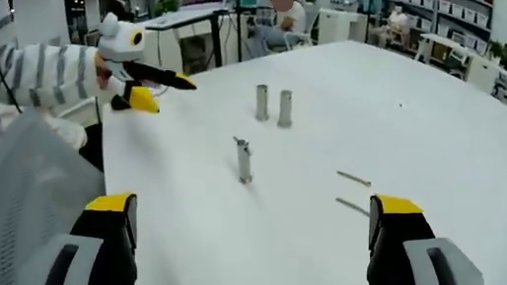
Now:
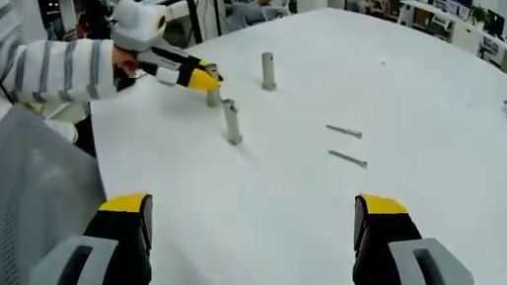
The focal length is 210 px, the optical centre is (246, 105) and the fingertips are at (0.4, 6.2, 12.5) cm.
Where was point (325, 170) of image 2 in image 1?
[332, 218]
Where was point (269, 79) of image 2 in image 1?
[285, 117]
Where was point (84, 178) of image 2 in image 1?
[88, 187]
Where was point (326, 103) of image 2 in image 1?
[340, 146]
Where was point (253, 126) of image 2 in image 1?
[264, 165]
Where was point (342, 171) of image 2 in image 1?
[348, 220]
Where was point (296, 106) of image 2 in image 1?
[309, 147]
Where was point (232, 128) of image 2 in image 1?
[243, 168]
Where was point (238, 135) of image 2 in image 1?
[248, 175]
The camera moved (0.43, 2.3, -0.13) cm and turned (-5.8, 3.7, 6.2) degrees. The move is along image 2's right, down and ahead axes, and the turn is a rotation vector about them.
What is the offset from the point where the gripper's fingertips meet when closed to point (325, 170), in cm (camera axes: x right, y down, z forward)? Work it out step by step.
In image 1: (332, 218)
Lens distortion: too large to triangulate
Depth by eye ≈ 21.9 cm
Right of the camera ≈ 9.0 cm
Down from the camera ≈ 7.3 cm
From the fingertips = (right, down, depth) - fingertips = (9.0, 7.3, 21.9) - (0.4, 6.2, 12.5) = (8.6, 1.1, 9.4) cm
Between the fingers? no
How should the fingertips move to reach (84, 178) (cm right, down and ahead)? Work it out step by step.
In image 1: (88, 187)
Lens distortion: too large to triangulate
Depth by eye ≈ 21.8 cm
Right of the camera ≈ -23.0 cm
Down from the camera ≈ 10.2 cm
From the fingertips = (right, down, depth) - fingertips = (-23.0, 10.2, 21.8) - (0.4, 6.2, 12.5) = (-23.4, 4.0, 9.3) cm
Between the fingers? no
